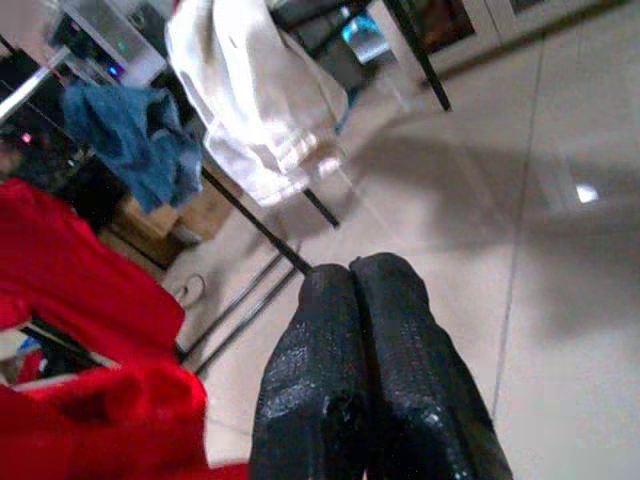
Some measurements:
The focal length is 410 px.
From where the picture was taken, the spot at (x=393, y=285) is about 8 centimeters away.
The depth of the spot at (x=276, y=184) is 43 centimeters.
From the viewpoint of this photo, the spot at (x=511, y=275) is 82 centimeters away.
